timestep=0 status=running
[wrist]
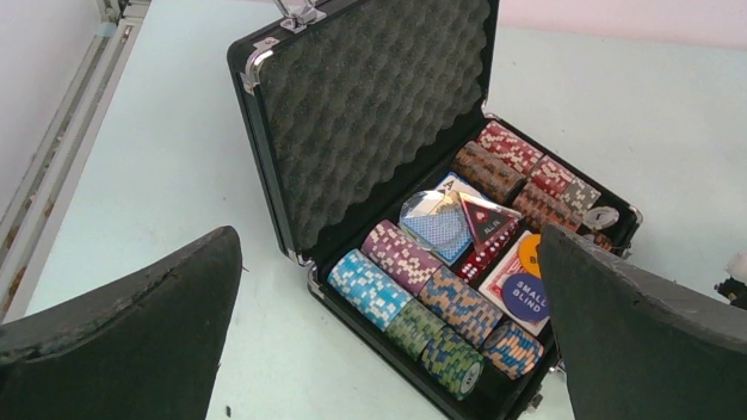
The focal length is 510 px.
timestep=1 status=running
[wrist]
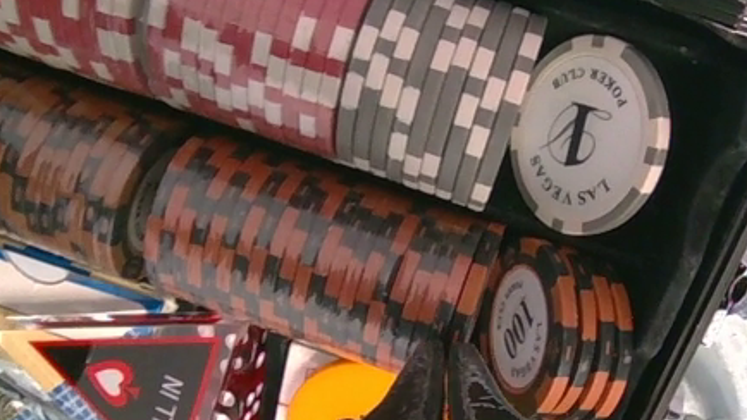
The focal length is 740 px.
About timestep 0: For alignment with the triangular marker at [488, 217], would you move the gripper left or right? right
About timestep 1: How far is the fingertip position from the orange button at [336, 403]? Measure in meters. 0.046 m
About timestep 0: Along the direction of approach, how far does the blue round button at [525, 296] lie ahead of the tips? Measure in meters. 0.131 m
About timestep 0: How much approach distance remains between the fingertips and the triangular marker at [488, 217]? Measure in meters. 0.212 m
